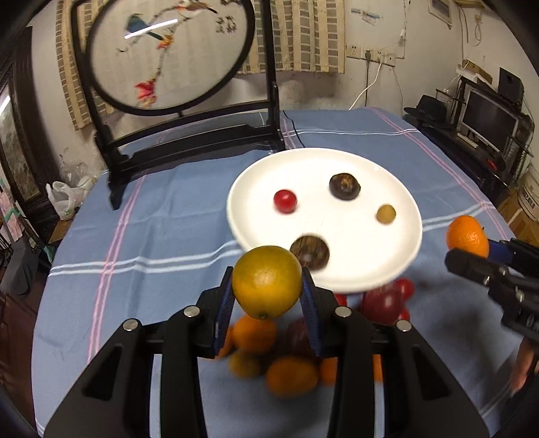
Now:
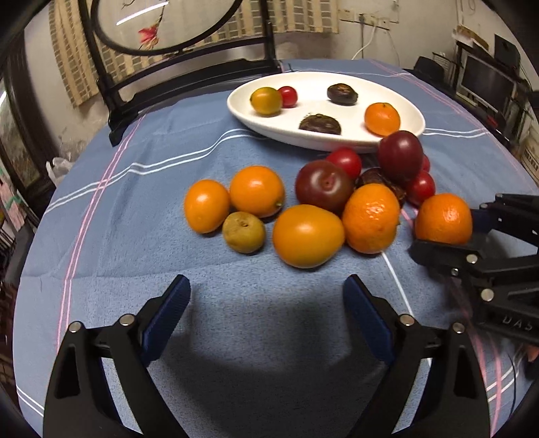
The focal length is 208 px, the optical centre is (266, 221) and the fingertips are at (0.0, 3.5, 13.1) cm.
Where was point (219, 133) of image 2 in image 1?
[220, 237]
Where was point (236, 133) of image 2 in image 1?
[235, 248]
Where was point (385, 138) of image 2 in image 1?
[374, 291]
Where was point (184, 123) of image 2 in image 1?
[185, 205]
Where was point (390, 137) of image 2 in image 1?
[378, 294]
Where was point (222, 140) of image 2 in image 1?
[223, 255]
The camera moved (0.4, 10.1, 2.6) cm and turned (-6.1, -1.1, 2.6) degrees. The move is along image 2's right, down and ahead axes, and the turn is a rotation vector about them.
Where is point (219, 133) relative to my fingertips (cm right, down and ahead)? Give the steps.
Same point in image 1: (220, 237)
Lens distortion: too large to triangulate
Depth by eye ≈ 23.7 cm
Right of the camera ≈ -5.9 cm
Down from the camera ≈ -10.9 cm
From the fingertips = (right, down, depth) − fingertips = (-5.9, -10.9, 23.7) − (0.0, 3.5, 13.1) = (-5.9, -14.4, 10.6) cm
Between the fingers? no
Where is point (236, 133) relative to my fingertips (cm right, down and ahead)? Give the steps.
Same point in image 1: (235, 248)
Lens distortion: small
With the camera's turn undone = (235, 248) rotated by (6.1, 1.1, -2.6) degrees = (240, 227)
Shift in y = 227 − 133 = 94 px
Pixels from centre = 227 − 221 = 6 px
Depth = (focal length × move down − pixels from centre × move ahead) / shift = (208 × 10.1 − 6 × 2.6) / 94 = (2100.8 − 15.6) / 94 = 2085.2 / 94 = 22.2 cm
Right of the camera ≈ -3.5 cm
Down from the camera ≈ -10.1 cm
From the fingertips = (right, down, depth) − fingertips = (-3.5, -10.1, 22.2) − (0.0, 3.5, 13.1) = (-3.5, -13.6, 9.1) cm
Between the fingers? no
